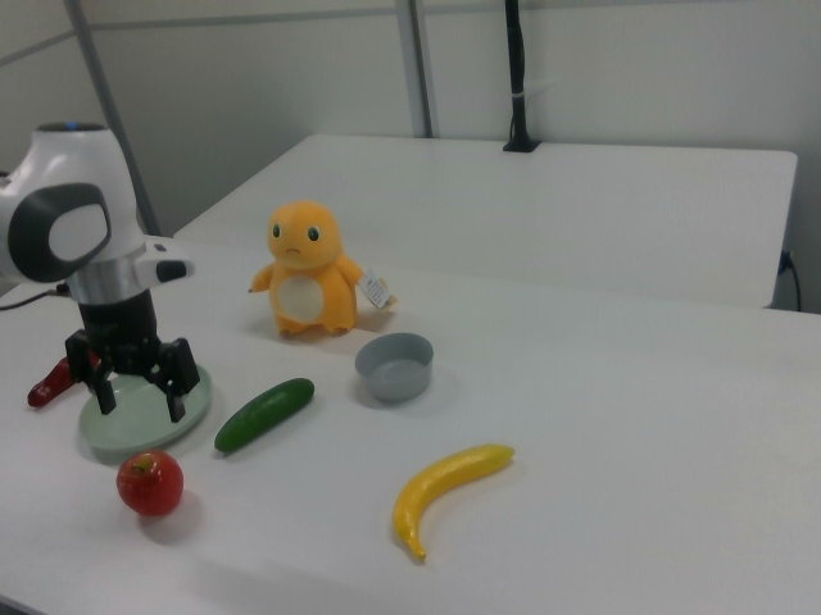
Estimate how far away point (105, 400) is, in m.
0.929
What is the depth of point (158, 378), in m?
0.881
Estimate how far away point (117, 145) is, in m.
0.785
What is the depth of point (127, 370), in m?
0.891
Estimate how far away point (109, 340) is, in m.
0.842
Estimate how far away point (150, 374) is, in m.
0.877
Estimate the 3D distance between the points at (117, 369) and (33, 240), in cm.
24.2
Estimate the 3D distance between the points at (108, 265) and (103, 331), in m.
0.081
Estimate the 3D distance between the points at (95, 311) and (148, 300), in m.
0.057
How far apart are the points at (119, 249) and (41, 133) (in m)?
0.132
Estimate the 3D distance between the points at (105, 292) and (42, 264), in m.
0.111
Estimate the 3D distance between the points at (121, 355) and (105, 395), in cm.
7.7
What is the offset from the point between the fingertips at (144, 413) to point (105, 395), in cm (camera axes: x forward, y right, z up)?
-0.3, -4.5, 2.2
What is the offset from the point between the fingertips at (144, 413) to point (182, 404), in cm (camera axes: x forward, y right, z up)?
-2.3, 5.3, 1.4
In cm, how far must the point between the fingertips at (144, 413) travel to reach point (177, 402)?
6.0
